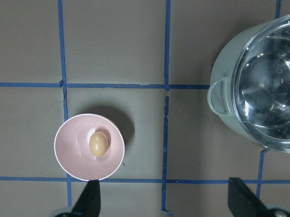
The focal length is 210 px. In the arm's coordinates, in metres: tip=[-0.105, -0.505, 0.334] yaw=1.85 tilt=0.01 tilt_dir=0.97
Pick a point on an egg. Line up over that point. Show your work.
Egg: pixel (98, 143)
Where the gripper would land: (151, 116)
Gap right in the picture ≈ -0.121 m
Gap up in the picture ≈ -0.054 m
Picture right, in the arm's axes = (cos(yaw), sin(yaw)) = (cos(1.85), sin(1.85)) = (-0.276, 0.961)
Picture up, in the arm's axes = (-sin(yaw), cos(yaw)) = (-0.961, -0.276)
Move = gap right × picture right + gap up × picture up = -0.121 × (-0.276, 0.961) + (-0.054) × (-0.961, -0.276) = (0.085, -0.101) m
Target = tip + move = (-0.105, -0.505) + (0.085, -0.101) = (-0.020, -0.606) m
Length of the move = √(0.085² + (-0.101)²) = 0.132 m
Already lined up (within 0.02 m)? 0.132 ≥ 0.02, so no
